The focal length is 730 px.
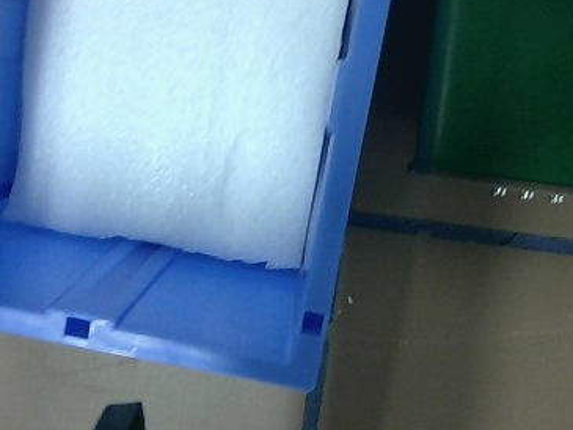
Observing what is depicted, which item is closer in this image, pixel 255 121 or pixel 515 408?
pixel 255 121

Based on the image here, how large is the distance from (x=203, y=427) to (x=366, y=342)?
0.115 m

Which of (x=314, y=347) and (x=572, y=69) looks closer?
(x=314, y=347)

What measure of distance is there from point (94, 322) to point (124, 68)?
0.486 ft

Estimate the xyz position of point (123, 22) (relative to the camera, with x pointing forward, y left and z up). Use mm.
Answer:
(386, 87, 103)

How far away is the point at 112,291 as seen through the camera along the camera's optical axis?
13.56 inches

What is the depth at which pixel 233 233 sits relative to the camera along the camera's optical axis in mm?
406

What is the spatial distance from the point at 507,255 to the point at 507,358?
0.211 feet

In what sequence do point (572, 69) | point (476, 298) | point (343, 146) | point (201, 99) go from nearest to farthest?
point (343, 146) → point (572, 69) → point (201, 99) → point (476, 298)

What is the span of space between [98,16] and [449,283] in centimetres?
25.4

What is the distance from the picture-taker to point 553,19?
33.9 centimetres

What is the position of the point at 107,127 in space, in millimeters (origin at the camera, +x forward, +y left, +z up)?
(397, 97, 48)

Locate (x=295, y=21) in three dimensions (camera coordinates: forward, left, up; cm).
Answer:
(38.3, -0.5, 10.4)

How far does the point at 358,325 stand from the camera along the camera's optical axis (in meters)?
0.448

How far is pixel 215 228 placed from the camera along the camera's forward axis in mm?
406

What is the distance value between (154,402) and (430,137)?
244 mm

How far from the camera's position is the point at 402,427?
45.9 cm

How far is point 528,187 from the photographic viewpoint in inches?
13.97

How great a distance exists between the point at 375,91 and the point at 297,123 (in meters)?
0.058

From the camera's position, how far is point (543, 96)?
34.5cm

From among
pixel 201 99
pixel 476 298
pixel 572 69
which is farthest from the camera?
pixel 476 298

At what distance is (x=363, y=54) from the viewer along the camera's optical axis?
0.925 feet

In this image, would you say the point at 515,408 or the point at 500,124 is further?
the point at 515,408
